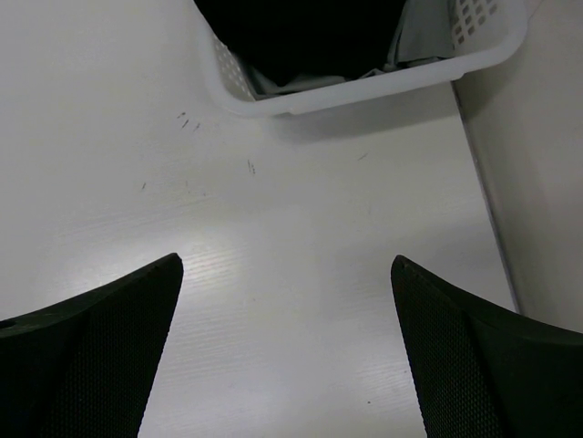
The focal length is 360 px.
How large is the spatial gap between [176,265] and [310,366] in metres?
0.26

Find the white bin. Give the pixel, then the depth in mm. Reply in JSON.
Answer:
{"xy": [364, 91], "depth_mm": 286}

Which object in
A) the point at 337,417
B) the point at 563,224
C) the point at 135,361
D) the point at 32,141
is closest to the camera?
the point at 135,361

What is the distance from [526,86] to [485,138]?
0.285ft

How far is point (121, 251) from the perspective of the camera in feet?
1.24

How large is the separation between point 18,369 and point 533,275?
0.43 meters

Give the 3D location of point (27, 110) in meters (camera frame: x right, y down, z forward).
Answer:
(-0.306, -0.119, 0.398)

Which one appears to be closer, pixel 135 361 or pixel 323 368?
pixel 135 361

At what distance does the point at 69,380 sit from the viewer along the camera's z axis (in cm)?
7.7

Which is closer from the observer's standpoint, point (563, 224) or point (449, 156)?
point (563, 224)

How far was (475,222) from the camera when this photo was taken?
0.37 meters

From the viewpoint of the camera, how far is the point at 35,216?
384 millimetres

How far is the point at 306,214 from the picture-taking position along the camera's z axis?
0.38m

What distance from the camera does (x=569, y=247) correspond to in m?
0.31

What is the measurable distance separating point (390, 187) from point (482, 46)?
0.498 feet

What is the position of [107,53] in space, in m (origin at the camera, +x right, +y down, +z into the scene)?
(-0.220, -0.186, 0.403)

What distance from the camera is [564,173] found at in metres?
0.30

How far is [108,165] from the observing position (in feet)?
1.28
